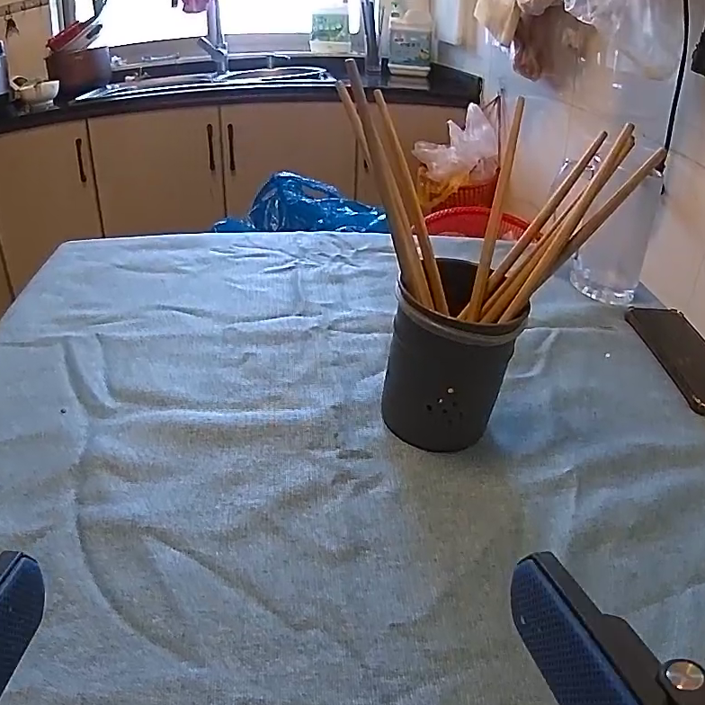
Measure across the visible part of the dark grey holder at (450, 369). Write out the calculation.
Physical size ≈ 7.0 cm
Opposite edges: (389, 361), (501, 384)
Apparent size = √((501 − 389)² + (384 − 361)²) = 114 px
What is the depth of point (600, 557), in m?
0.27
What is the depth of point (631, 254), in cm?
48.5
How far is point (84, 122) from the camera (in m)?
1.31
